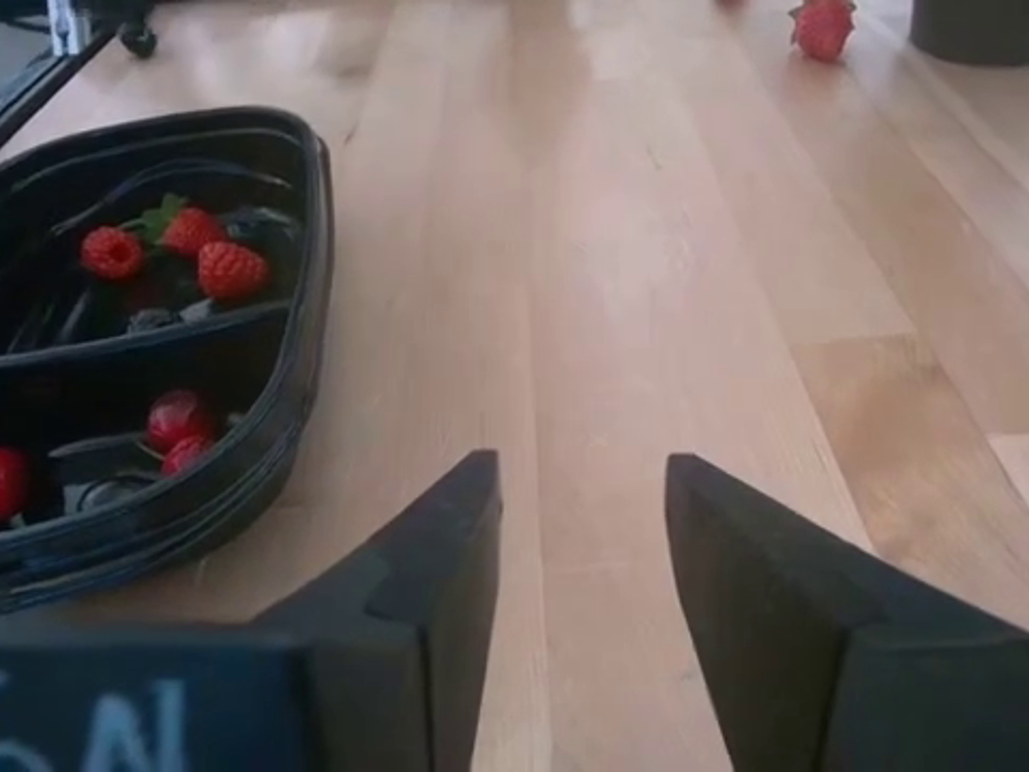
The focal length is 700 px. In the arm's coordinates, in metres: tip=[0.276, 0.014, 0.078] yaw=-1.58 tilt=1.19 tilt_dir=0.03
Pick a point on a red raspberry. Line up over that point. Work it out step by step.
Red raspberry: pixel (114, 254)
Spot straight below the gripper: (602, 726)
Error right in the image: about -0.197 m
Error up in the image: about 0.195 m
Image right, in the arm's axes = (cos(yaw), sin(yaw)) = (cos(-1.58), sin(-1.58)) = (-0.009, -1.000)
Image up, in the arm's axes = (-sin(yaw), cos(yaw)) = (1.000, -0.009)
Move = error right * image right + error up * image up = -0.197 * (-0.009, -1.000) + 0.195 * (1.000, -0.009) = (0.197, 0.195) m
Goal = tip + move = (0.276, 0.014) + (0.197, 0.195) = (0.473, 0.209) m
Distance to move = sqrt(0.197^2 + 0.195^2) = 0.277 m
Lined up to begin with (within 0.02 m)? 0.277 >= 0.02, so no
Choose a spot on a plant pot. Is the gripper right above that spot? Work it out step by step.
Plant pot: pixel (989, 33)
Spot straight below the gripper: (602, 726)
Error right in the image: about 0.237 m
Error up in the image: about 0.332 m
Image right, in the arm's axes = (cos(yaw), sin(yaw)) = (cos(-1.58), sin(-1.58)) = (-0.009, -1.000)
Image up, in the arm's axes = (-sin(yaw), cos(yaw)) = (1.000, -0.009)
Move = error right * image right + error up * image up = 0.237 * (-0.009, -1.000) + 0.332 * (1.000, -0.009) = (0.330, -0.240) m
Goal = tip + move = (0.276, 0.014) + (0.330, -0.240) = (0.606, -0.226) m
Distance to move = sqrt(0.330^2 + (-0.240)^2) = 0.408 m
Lined up (within 0.02 m)? 0.408 >= 0.02, so no
